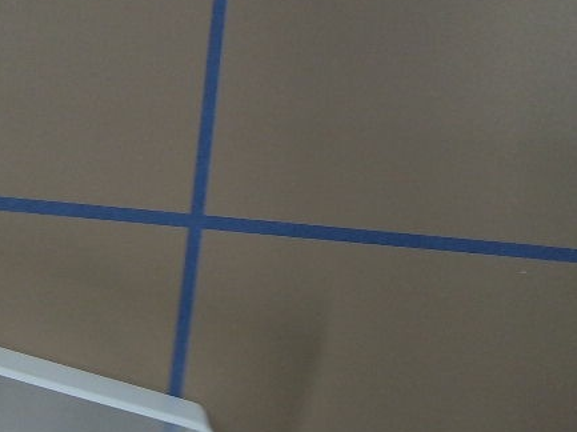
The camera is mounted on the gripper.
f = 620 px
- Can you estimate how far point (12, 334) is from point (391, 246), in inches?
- About 10.8 in
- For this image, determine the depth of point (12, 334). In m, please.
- About 0.419 m
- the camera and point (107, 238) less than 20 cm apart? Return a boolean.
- False
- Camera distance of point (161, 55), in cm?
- About 45.2 cm
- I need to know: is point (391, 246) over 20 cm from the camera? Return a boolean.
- True
